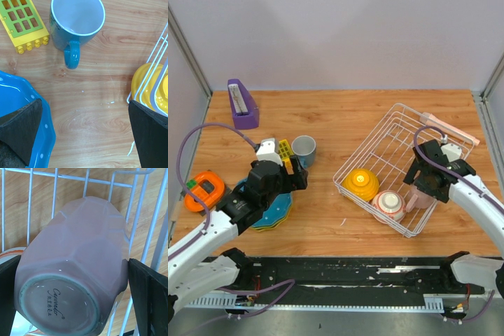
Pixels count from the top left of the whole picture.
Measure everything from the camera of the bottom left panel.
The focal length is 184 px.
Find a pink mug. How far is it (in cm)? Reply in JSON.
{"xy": [75, 256], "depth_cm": 10.5}
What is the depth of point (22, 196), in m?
0.23
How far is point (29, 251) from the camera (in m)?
0.12
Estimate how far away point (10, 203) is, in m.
0.24
